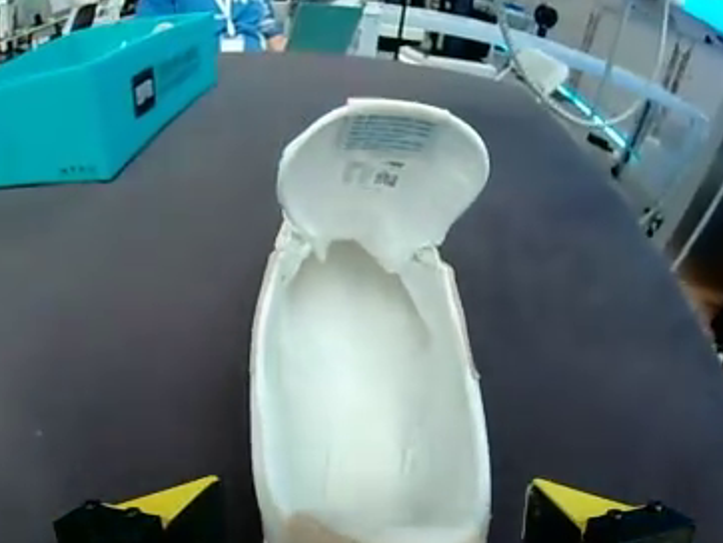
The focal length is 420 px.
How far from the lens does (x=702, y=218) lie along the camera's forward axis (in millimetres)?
1427

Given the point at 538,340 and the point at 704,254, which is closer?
the point at 538,340

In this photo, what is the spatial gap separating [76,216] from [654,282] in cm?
60.0

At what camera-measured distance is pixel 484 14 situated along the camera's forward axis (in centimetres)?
280.9

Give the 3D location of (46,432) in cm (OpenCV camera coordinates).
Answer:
(-19.6, 9.0, 19.3)

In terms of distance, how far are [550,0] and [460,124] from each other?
6267 millimetres

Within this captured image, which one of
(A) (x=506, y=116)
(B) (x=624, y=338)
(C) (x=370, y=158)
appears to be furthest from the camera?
(A) (x=506, y=116)

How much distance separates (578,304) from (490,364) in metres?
0.121

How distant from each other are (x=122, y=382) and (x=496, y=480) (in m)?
0.234

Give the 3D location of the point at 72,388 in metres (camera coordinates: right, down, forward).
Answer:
(-0.187, 0.068, 0.219)

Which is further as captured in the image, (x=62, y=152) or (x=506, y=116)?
(x=506, y=116)

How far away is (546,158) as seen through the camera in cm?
56.6

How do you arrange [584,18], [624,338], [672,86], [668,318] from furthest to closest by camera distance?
1. [584,18]
2. [672,86]
3. [668,318]
4. [624,338]

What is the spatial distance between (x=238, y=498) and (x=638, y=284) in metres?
0.405

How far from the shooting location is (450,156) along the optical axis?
0.152 meters

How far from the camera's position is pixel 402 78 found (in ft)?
2.578

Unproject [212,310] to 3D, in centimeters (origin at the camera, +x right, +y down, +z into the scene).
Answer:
(-10.4, 2.5, 28.1)

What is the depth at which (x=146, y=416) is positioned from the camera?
21.5 centimetres

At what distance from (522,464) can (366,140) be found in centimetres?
19.7

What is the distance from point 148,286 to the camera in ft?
0.960

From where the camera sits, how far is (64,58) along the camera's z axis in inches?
22.32

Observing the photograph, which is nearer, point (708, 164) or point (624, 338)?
point (624, 338)

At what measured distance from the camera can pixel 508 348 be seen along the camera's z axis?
284 mm
